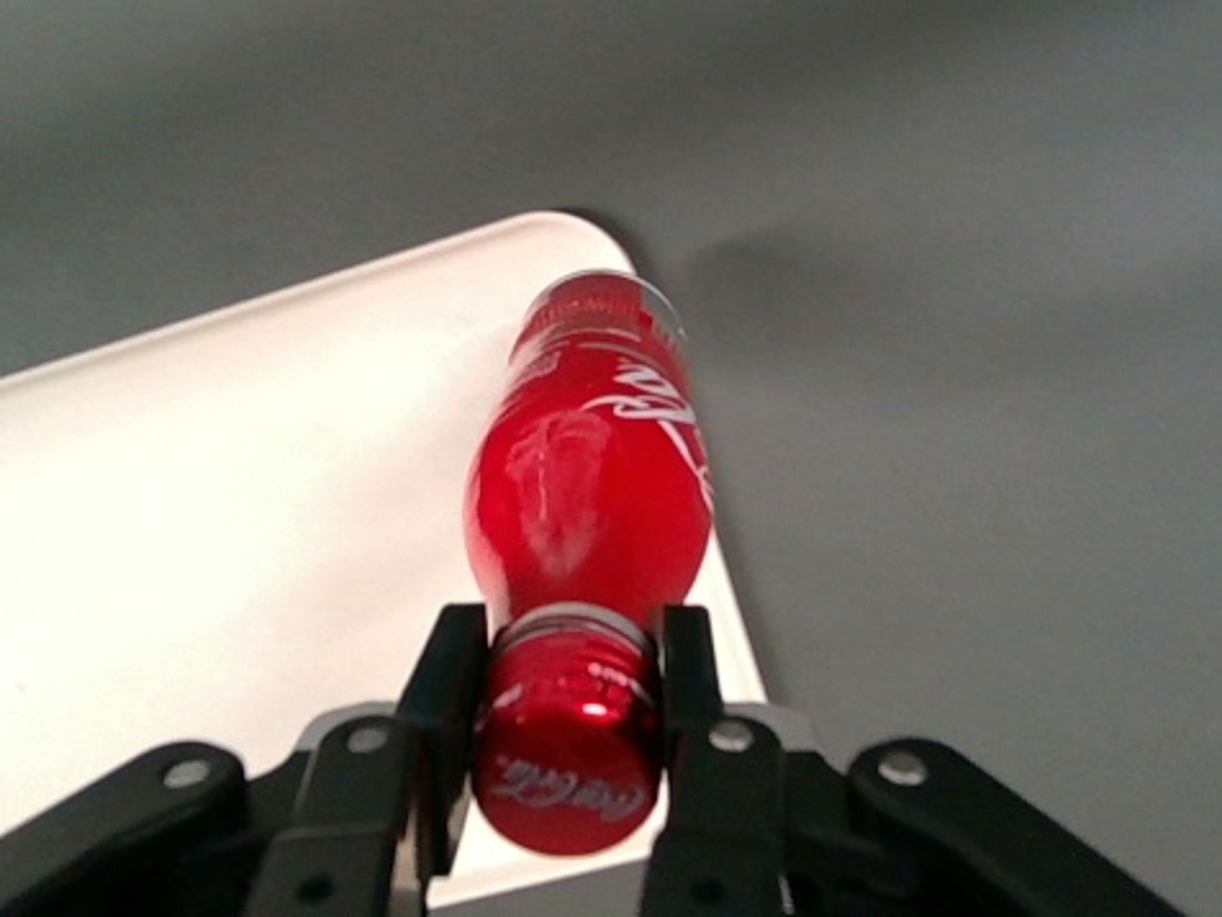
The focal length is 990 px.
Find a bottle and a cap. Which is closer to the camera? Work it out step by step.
Bottle: at (591, 499), depth ≈ 17.9 cm
Cap: at (568, 730), depth ≈ 13.0 cm
Comparison: 13.0 < 17.9
Closer to the camera: cap
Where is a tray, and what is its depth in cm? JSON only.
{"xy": [180, 532], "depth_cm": 40.5}
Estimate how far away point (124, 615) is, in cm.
41.2
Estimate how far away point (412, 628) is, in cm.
40.6
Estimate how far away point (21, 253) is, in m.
0.39
